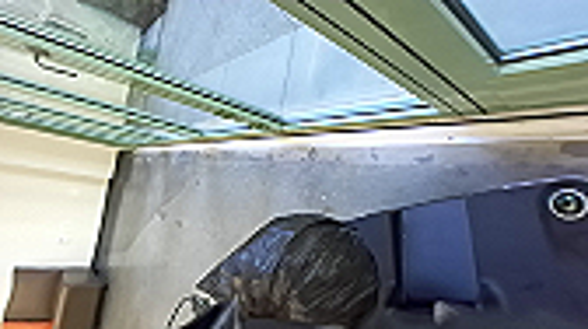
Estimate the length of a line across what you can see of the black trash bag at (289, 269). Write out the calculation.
Physical size ≈ 34.1 cm
Opposite edges: (218, 269), (376, 269)
Size in the image = 376 - 218 = 158 px
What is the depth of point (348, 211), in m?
1.252
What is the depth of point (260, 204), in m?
1.743
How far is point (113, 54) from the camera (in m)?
1.098
